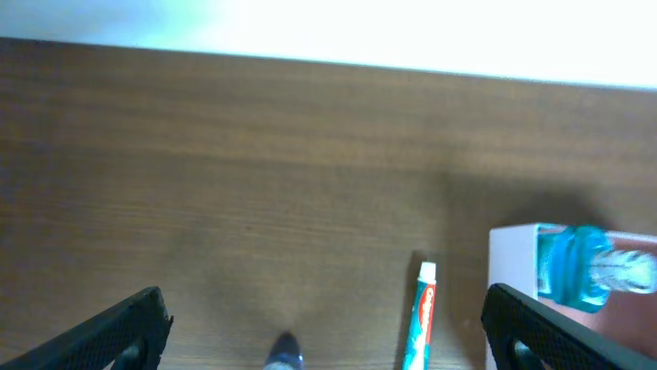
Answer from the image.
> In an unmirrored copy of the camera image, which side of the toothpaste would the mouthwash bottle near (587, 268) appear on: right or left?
Right.
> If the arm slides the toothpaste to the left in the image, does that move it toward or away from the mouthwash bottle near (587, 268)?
Away from.
